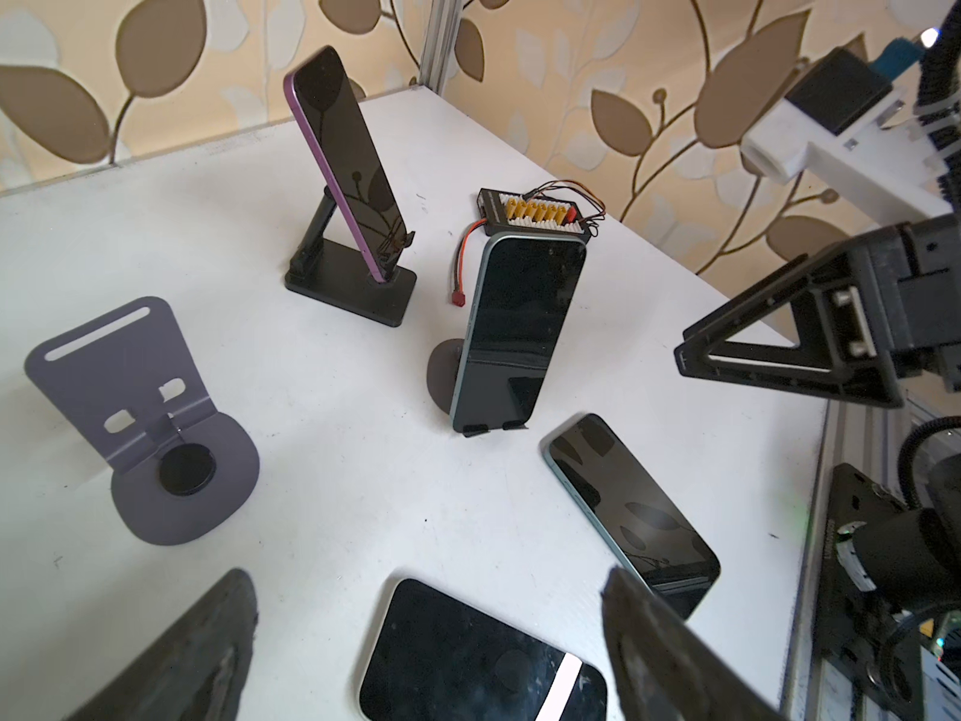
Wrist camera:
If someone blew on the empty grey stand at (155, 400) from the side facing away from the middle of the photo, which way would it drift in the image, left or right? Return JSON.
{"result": "right"}
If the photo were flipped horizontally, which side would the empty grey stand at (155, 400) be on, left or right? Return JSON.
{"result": "right"}
